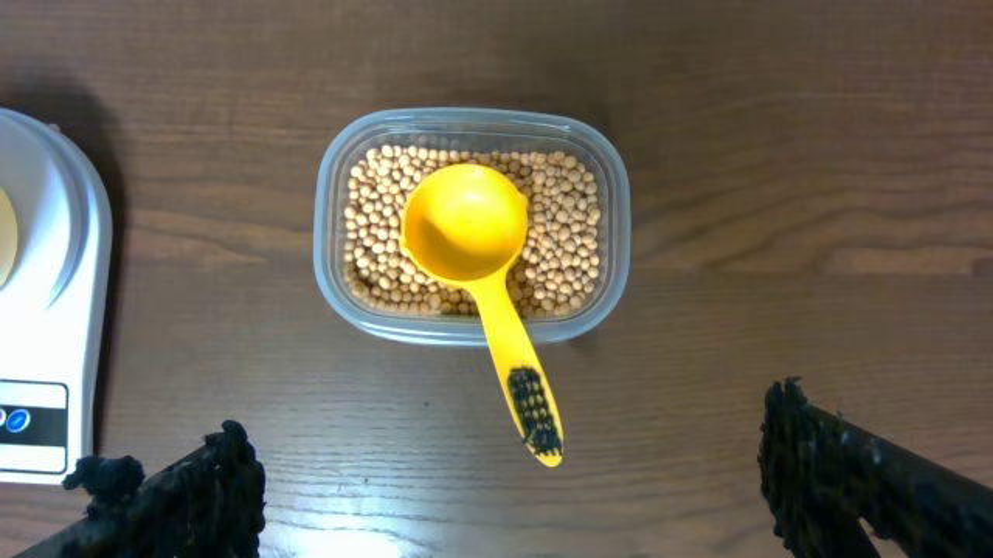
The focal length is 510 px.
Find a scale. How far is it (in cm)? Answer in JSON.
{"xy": [53, 289], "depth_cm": 28.6}
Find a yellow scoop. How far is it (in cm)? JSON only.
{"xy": [463, 234], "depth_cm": 26.9}
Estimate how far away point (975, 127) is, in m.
0.359
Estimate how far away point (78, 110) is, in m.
0.327
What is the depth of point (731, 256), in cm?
34.0
